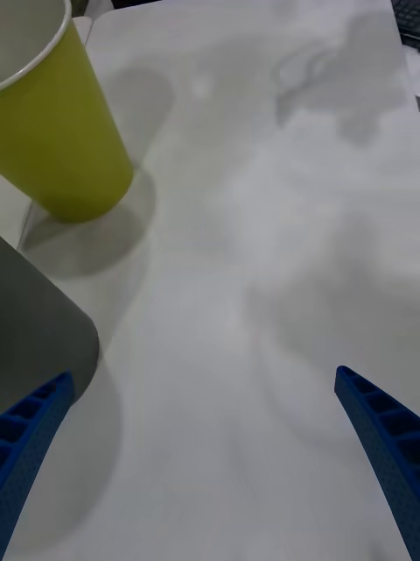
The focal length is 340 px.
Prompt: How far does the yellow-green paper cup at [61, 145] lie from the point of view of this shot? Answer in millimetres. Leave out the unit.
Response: 397

